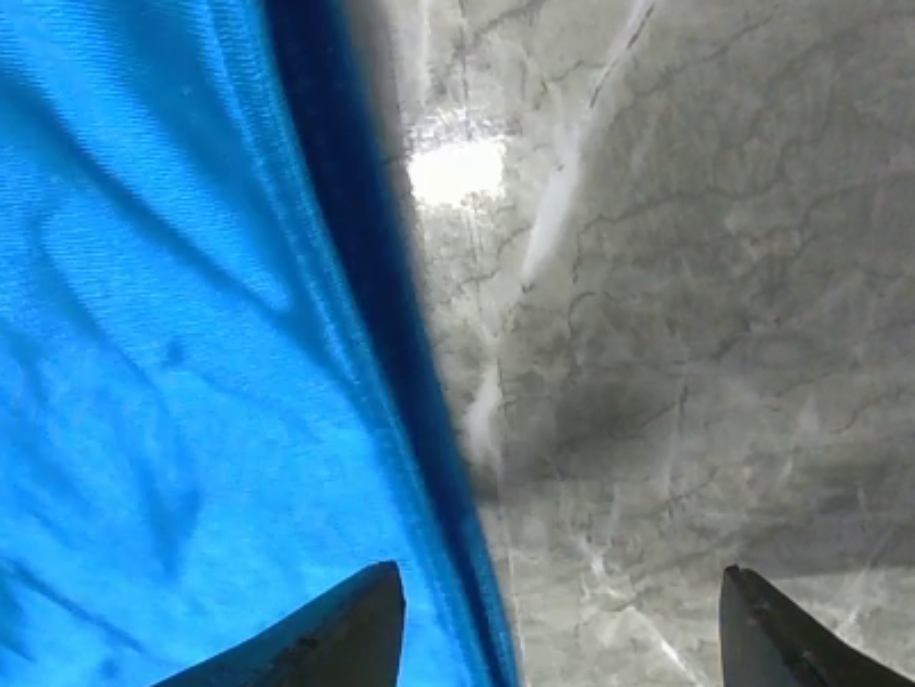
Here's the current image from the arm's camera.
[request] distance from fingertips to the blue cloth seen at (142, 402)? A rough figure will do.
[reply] The Euclidean distance from the gripper fingertips to the blue cloth seen at (142, 402) is 8 cm.
